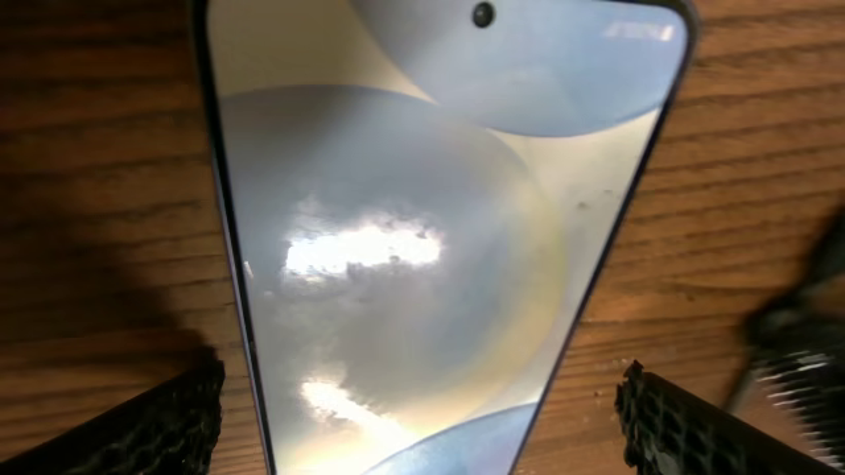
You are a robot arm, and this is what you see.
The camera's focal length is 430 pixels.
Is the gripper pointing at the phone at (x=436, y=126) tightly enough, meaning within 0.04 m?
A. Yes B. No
B
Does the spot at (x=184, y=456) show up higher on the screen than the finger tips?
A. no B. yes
A
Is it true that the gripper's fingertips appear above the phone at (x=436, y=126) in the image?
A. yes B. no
B
